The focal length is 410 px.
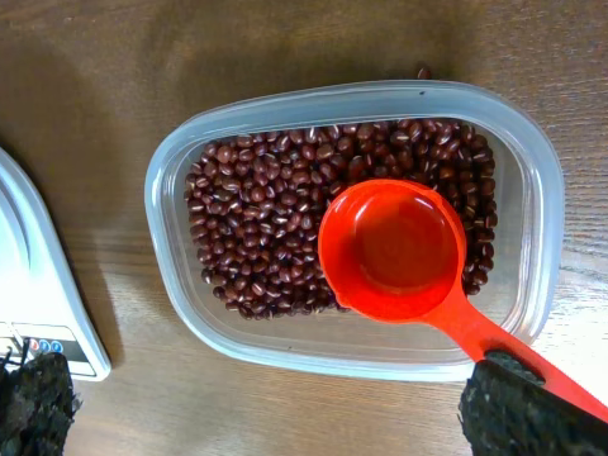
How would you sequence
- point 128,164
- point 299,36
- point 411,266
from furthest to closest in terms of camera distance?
point 128,164 → point 299,36 → point 411,266

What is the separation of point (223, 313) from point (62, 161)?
6.79 inches

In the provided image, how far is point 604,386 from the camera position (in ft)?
0.774

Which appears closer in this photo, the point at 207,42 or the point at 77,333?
the point at 207,42

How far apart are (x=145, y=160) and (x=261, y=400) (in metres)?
0.195

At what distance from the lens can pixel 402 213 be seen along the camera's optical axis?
179mm

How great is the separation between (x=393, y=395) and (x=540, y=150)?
0.645ft

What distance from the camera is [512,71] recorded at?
0.628 ft

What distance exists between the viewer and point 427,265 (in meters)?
0.180

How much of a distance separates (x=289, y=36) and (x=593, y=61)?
13.6 centimetres

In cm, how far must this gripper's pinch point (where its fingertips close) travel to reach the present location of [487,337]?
9.6

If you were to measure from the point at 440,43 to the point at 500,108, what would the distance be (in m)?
0.078

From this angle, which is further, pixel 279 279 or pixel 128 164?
pixel 128 164

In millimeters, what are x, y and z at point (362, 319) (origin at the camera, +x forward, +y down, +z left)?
(204, 45, -28)

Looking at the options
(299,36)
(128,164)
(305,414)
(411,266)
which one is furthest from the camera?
(305,414)

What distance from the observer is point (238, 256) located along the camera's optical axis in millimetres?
198

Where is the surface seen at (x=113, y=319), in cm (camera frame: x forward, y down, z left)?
(32.2, 7.4, 15.4)

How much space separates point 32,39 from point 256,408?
30.0 cm

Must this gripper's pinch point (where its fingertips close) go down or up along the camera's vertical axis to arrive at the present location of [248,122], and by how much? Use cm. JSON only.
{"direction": "up", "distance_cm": 7.6}

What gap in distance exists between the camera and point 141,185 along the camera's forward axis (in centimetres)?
26.7

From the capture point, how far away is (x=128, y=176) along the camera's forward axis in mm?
267

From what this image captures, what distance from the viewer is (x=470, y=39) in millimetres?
191

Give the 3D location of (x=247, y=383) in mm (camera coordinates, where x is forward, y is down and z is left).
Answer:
(307, 117, 43)

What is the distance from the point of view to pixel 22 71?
10.19 inches

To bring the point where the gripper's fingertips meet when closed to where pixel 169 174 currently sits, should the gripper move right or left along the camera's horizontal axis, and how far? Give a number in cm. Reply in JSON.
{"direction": "left", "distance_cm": 5.2}

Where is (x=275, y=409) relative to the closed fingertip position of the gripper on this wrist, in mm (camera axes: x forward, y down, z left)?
(214, 103, 15)

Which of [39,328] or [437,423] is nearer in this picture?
[437,423]
